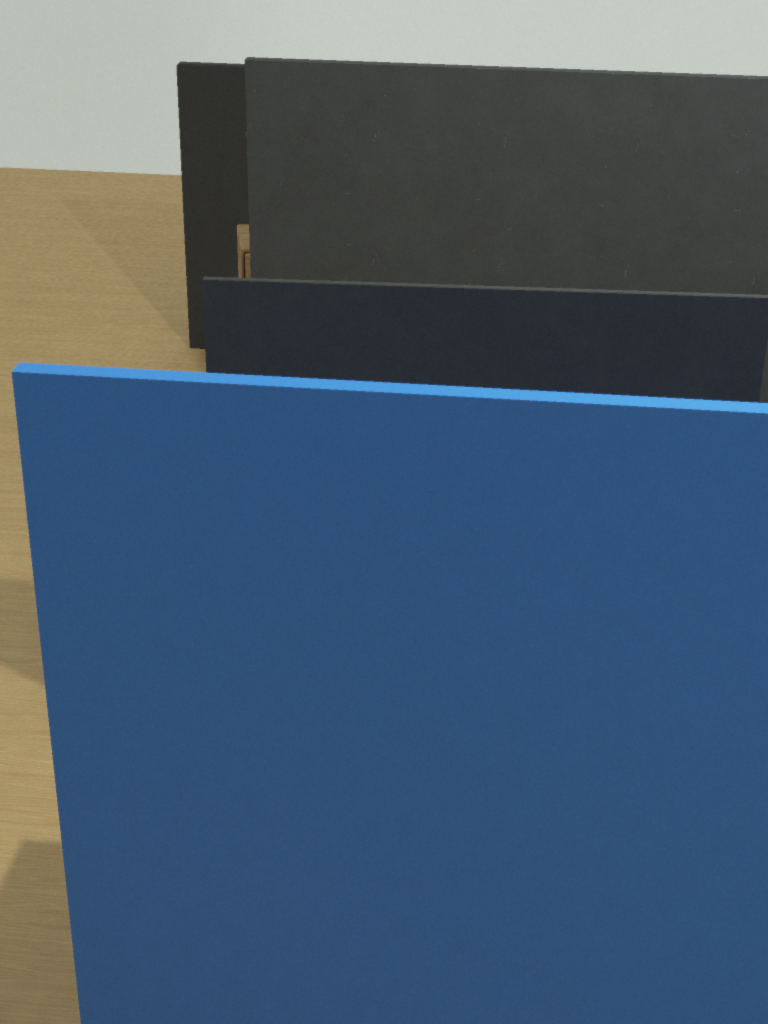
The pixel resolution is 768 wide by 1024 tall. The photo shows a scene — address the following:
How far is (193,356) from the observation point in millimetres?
4609

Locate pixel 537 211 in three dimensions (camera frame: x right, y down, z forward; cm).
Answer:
(22.0, -43.1, 220.1)

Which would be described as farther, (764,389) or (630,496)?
(764,389)

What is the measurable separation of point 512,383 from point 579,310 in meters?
0.11

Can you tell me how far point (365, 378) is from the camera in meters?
1.66

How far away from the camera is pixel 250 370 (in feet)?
5.44

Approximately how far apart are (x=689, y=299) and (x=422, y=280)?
731 mm

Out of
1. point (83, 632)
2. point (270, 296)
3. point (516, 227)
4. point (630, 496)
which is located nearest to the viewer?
point (630, 496)

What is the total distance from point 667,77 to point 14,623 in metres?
1.86

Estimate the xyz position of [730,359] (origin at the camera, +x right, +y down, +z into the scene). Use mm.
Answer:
(366, -161, 1623)

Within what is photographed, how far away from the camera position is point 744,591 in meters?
1.27

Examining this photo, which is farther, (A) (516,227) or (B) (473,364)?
(A) (516,227)

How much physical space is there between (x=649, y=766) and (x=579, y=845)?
0.11 metres

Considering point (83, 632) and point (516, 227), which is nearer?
point (83, 632)

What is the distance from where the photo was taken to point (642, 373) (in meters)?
1.64

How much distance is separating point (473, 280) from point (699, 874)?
1093mm

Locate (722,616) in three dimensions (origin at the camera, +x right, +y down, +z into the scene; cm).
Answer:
(28.3, 8.7, 128.5)

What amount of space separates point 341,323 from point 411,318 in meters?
0.07

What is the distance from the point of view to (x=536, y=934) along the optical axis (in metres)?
1.47

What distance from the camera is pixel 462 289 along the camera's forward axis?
5.258 ft

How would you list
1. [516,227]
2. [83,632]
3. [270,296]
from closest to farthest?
[83,632] → [270,296] → [516,227]

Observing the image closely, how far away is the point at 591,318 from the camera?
1610 millimetres

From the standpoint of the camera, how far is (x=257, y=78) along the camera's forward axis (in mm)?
2154
